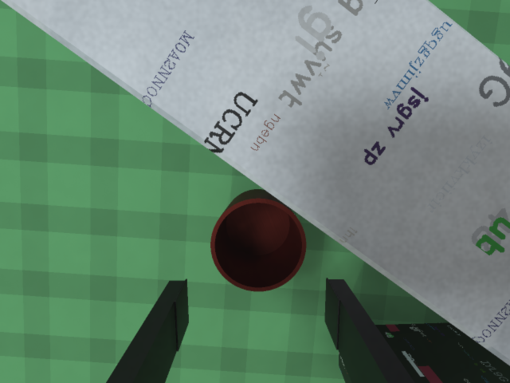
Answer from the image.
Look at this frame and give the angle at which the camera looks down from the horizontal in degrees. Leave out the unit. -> 83
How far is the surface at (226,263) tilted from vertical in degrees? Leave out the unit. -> 1
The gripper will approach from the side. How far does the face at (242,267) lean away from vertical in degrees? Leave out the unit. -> 1
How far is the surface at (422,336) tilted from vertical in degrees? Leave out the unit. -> 0
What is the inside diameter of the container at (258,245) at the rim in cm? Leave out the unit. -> 4.4
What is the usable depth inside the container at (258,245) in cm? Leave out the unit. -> 4.7
